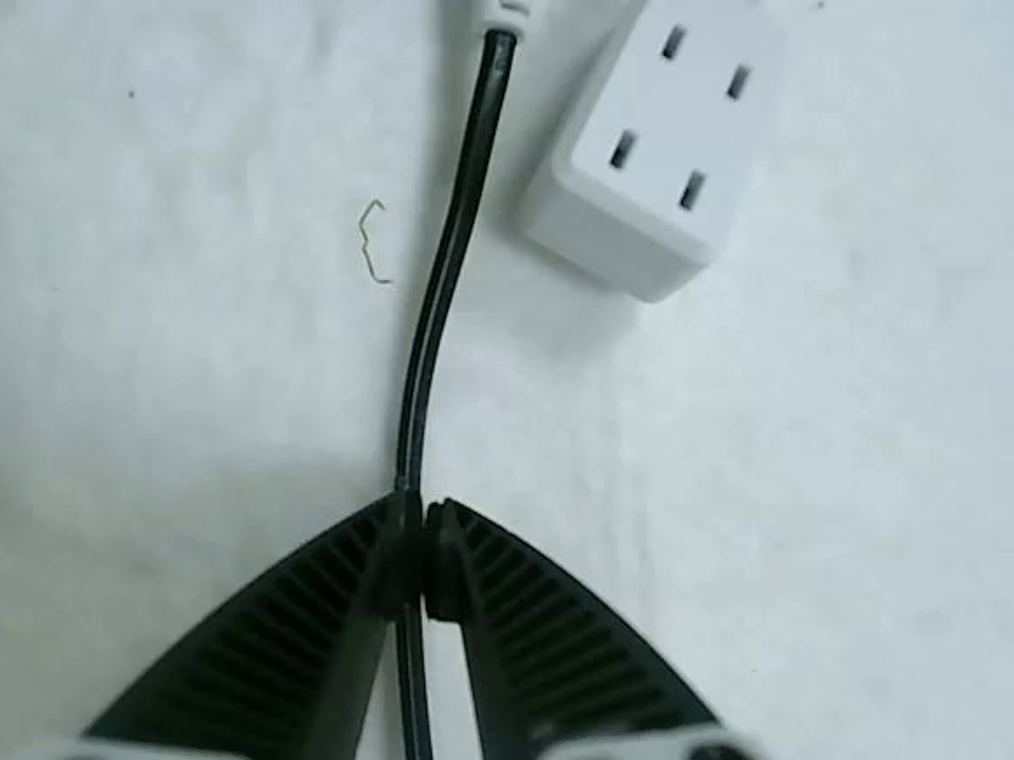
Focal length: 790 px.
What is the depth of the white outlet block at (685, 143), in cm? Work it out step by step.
Real size ≈ 2.8 cm
Endpoints: (582, 90), (749, 177)
Size in pixels = sqrt((749 - 582)^2 + (177 - 90)^2) = 188 px
Depth = focal length * real size / size in pixels = 790 * 2.8 / 188 = 11.8 cm
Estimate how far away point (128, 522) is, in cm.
12.7
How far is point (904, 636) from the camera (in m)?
0.149
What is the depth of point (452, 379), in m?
0.136
